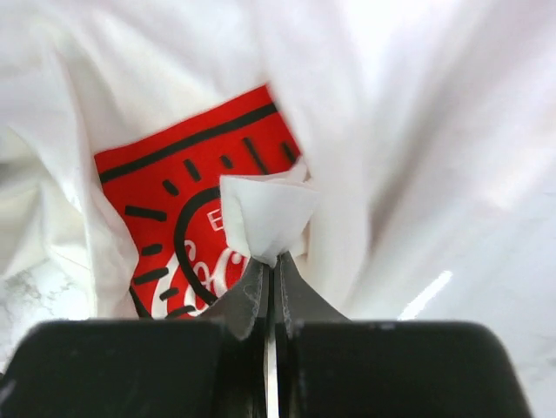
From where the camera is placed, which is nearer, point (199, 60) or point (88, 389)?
point (88, 389)

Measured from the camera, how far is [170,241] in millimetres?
211

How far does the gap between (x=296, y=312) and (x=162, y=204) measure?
5.94 inches

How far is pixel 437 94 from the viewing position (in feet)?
0.668

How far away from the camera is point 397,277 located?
0.228 metres

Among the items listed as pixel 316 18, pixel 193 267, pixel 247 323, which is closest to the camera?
pixel 247 323

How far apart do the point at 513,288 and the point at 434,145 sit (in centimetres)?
11.4

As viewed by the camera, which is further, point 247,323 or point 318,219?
point 318,219

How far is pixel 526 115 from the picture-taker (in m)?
0.205

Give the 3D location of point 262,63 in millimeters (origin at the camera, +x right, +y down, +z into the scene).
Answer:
(-9, -87, 201)

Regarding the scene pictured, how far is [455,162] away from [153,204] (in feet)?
0.620

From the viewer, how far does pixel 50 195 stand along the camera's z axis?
7.47 inches

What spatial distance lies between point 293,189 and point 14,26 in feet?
0.661

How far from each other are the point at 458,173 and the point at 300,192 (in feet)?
0.434

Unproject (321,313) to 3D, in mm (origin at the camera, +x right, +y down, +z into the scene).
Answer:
(10, 25, 81)

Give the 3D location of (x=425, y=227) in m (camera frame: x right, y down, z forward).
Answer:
(0.096, 0.012, 0.220)

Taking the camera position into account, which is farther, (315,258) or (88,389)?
(315,258)

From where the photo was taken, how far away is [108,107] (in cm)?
20.4

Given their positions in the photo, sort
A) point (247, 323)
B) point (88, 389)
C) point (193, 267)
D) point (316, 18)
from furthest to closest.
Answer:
point (193, 267) > point (316, 18) > point (247, 323) > point (88, 389)

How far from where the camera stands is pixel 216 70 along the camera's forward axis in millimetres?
203

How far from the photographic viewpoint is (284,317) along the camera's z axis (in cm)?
7.8

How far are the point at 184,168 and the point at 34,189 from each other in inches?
3.48

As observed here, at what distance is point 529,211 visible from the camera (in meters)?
0.217
